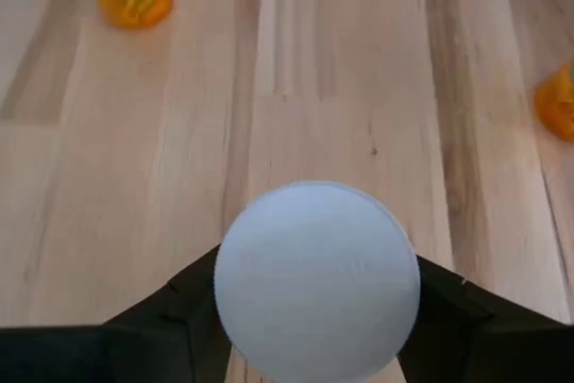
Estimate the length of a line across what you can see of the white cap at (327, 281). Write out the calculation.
Physical size ≈ 4.4 cm
Endpoints: (215, 281), (419, 281)
Size in pixels = 419 - 215 = 204 px
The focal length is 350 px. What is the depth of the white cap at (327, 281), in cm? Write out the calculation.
Depth = focal length · physical size / size in pixels = 350 · 4.4 / 204 = 7.5 cm
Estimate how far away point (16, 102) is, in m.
0.17
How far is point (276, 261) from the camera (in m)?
0.07
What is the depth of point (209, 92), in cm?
16.9
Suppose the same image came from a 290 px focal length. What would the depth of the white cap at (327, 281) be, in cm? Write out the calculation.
Depth = focal length · physical size / size in pixels = 290 · 4.4 / 204 = 6.3 cm
